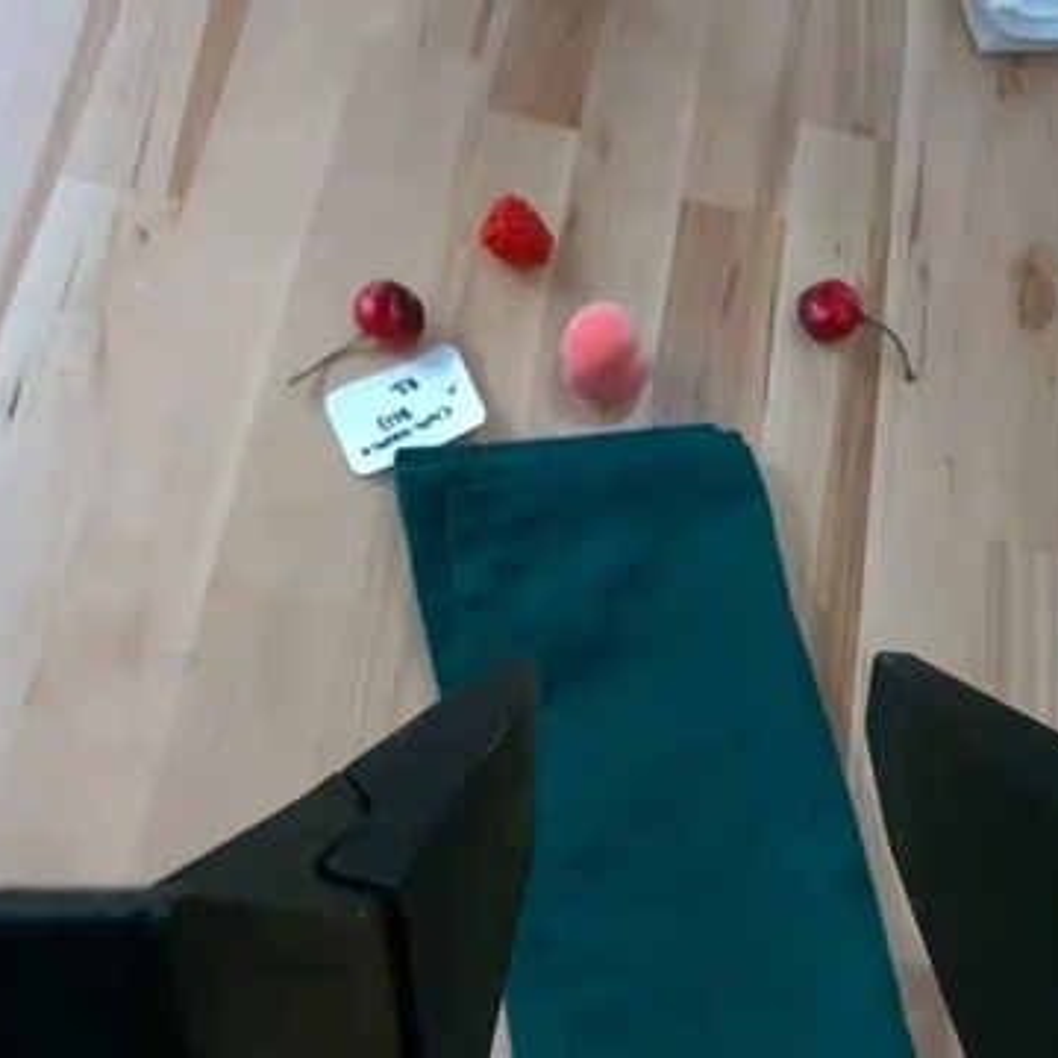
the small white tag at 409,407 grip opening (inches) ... 1.2
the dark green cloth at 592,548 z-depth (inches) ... 12.8
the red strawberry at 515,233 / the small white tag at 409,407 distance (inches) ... 2.9
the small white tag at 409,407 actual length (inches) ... 2.0
